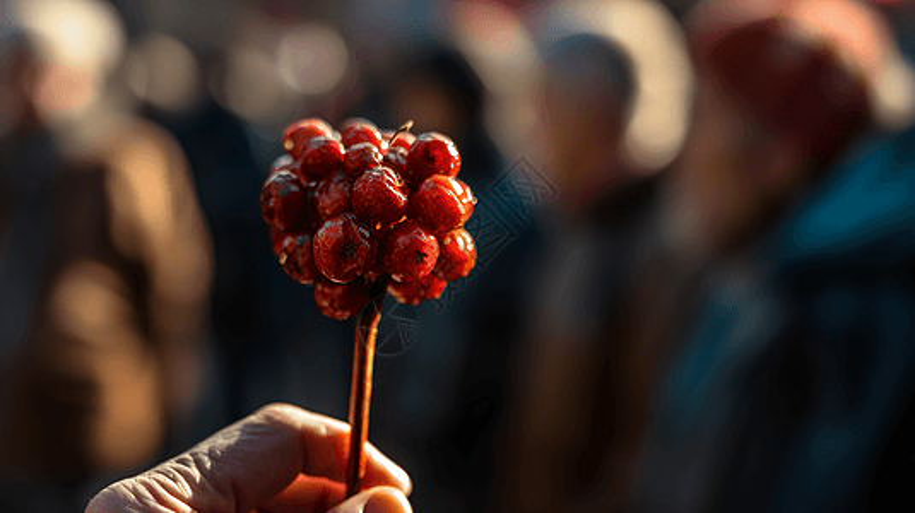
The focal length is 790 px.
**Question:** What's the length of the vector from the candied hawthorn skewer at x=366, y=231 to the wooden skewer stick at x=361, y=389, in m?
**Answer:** 0.061

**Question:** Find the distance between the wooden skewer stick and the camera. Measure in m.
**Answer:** 0.277

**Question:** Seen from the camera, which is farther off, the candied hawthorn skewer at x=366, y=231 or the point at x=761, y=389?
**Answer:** point at x=761, y=389

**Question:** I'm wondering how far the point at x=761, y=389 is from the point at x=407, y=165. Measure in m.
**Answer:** 0.245

